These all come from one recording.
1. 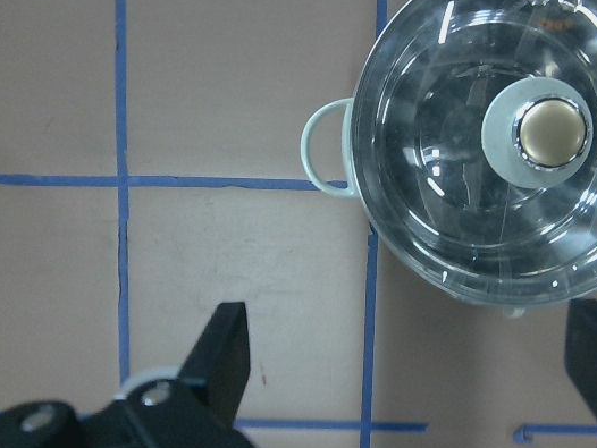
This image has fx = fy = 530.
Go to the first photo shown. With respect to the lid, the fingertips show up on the left side of the frame.
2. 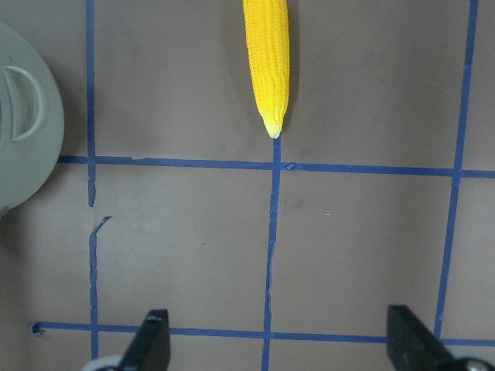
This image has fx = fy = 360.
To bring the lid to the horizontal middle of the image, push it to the right.
